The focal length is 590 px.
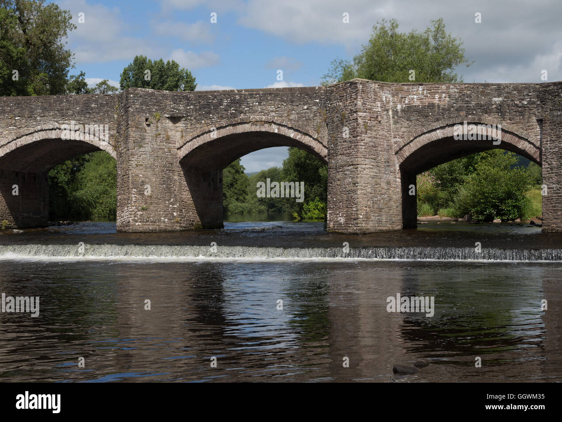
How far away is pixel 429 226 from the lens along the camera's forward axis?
1020 inches

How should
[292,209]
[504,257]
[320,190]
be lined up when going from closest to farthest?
[504,257] → [320,190] → [292,209]

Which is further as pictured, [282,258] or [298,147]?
[298,147]

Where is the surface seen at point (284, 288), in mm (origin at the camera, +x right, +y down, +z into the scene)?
(59, 1292, 9789)

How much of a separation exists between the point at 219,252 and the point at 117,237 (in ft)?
18.4

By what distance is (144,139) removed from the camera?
71.3 ft

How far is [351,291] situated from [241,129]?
41.8 feet

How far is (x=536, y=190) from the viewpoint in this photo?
40833mm

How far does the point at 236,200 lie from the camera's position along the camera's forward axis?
66869mm

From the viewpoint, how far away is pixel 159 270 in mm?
12669

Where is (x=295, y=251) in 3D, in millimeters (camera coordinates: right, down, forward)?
(368, 1064, 15305)

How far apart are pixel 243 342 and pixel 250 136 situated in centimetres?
1703

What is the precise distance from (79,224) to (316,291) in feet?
80.0

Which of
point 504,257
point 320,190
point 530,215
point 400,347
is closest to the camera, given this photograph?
point 400,347

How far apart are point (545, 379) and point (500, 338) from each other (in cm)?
145

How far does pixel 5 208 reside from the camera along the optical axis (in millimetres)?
25643

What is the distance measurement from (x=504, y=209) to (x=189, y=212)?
16.2m

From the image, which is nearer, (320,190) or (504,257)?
(504,257)

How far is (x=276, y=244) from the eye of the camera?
650 inches

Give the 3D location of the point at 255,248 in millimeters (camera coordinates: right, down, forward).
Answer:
(-683, 994, 15648)

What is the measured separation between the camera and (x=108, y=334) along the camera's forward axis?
631cm

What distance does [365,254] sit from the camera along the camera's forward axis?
14.9 metres

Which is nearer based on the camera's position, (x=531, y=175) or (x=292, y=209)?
(x=531, y=175)
